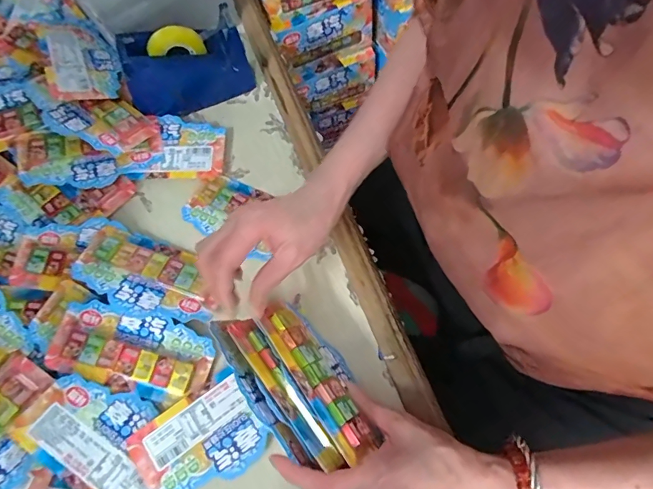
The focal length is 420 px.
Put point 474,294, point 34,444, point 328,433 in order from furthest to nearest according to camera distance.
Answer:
point 34,444 > point 328,433 > point 474,294

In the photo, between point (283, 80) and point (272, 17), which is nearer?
point (283, 80)

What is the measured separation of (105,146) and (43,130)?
8.2 cm

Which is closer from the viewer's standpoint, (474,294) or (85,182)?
(474,294)

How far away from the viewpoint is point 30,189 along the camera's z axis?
440 mm

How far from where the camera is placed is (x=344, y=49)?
0.647m

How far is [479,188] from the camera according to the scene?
9.33 inches

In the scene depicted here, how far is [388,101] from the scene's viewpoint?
0.365 meters

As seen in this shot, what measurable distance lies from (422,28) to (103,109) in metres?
0.341

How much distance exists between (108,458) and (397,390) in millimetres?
252

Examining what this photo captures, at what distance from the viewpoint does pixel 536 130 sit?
0.195 metres

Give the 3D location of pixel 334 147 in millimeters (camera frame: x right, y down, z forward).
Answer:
(7, -86, 374)

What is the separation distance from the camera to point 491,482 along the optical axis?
0.954ft

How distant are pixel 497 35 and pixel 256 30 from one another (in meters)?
0.410

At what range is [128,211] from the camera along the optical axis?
45.6cm

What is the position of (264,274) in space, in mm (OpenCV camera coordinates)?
(-49, 23, 332)

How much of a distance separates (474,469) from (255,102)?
0.429 meters

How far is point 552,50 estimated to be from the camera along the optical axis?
0.595 feet

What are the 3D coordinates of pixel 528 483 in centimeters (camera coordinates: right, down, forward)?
(13.4, 15.9, 28.1)

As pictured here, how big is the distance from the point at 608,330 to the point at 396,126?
0.222 m

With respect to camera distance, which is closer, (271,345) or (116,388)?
(271,345)

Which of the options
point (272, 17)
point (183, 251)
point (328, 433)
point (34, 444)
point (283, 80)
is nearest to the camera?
point (328, 433)

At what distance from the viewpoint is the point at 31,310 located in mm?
407
